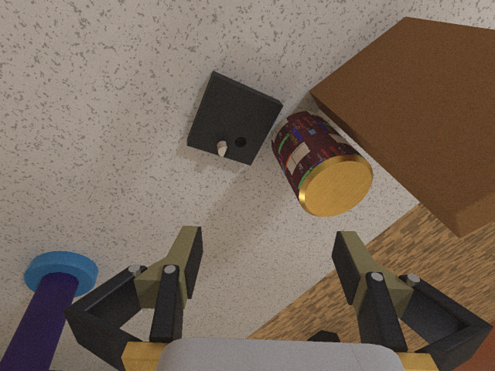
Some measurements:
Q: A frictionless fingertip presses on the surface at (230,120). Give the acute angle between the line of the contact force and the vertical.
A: Around 0°
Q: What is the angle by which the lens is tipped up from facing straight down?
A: Around 39°
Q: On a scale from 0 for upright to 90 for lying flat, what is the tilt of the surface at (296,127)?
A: Around 0°
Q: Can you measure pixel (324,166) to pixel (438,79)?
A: Around 4 inches
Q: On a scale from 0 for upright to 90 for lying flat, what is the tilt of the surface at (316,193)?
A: Around 90°
